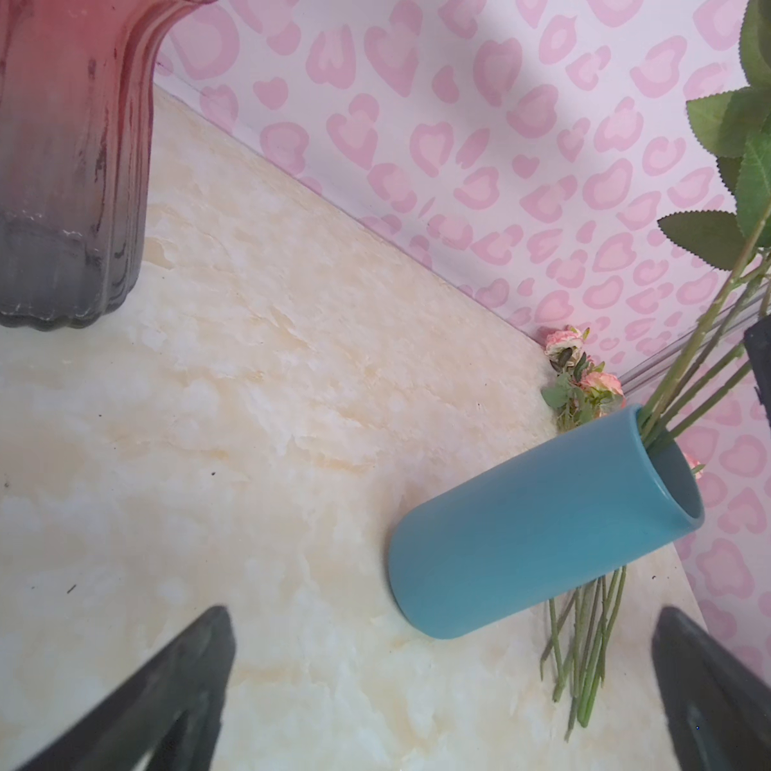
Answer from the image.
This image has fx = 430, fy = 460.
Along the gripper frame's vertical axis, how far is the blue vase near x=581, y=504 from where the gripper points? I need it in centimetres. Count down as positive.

+7.7

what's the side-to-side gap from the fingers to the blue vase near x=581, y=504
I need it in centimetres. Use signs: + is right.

+8.3

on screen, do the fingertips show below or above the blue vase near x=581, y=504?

below

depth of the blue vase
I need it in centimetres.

24.3

